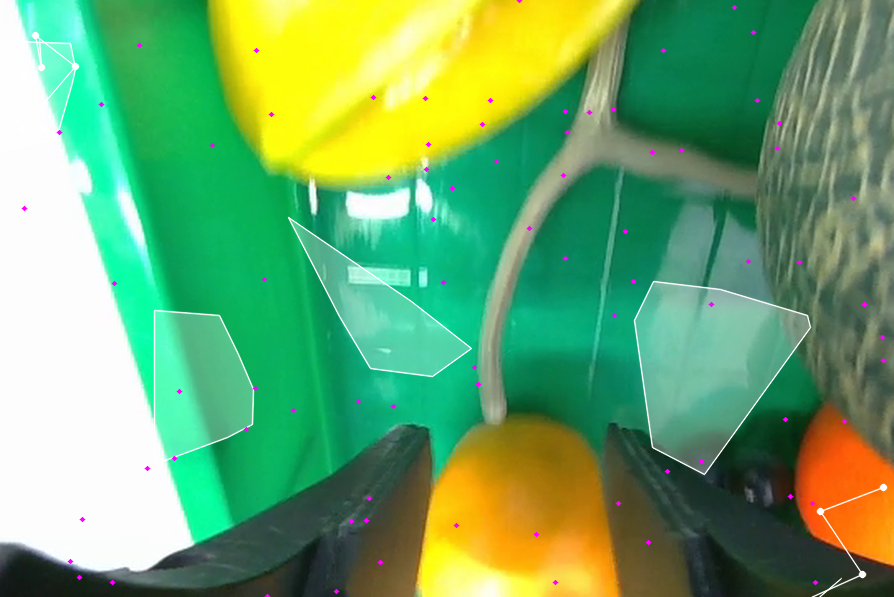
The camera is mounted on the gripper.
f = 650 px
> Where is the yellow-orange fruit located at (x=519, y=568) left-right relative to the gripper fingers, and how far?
3 mm to the right
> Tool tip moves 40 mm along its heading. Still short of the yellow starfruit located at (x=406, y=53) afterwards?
no
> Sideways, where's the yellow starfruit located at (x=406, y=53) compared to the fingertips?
14 mm to the left
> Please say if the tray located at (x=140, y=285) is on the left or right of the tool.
left
